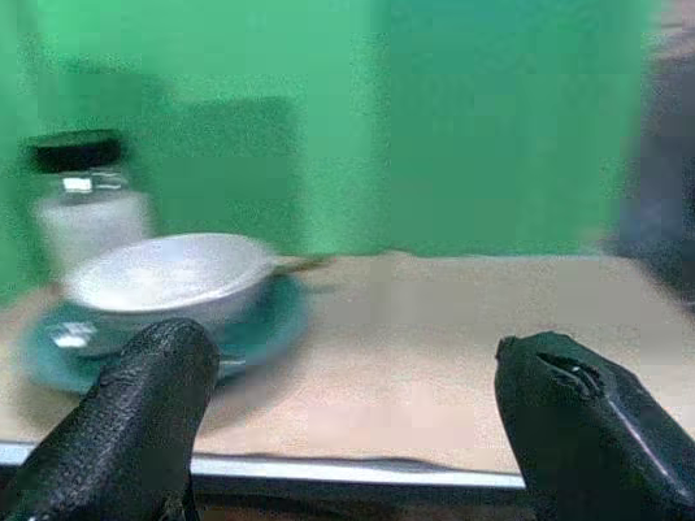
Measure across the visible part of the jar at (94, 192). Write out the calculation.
Physical size ≈ 9.3 cm
Edges: (35, 213), (127, 182)
Size in pixels = √((127 - 35)² + (213 - 182)²) = 97 px
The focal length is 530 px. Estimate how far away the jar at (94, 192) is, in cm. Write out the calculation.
Distance from the camera = focal length × physical size / size in pixels = 530 × 9.3 / 97 = 50.8 cm
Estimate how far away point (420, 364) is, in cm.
37.8
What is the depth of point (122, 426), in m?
0.066
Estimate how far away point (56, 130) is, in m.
0.585
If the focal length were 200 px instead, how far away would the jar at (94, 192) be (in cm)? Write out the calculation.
Distance from the camera = focal length × physical size / size in pixels = 200 × 9.3 / 97 = 19.2 cm
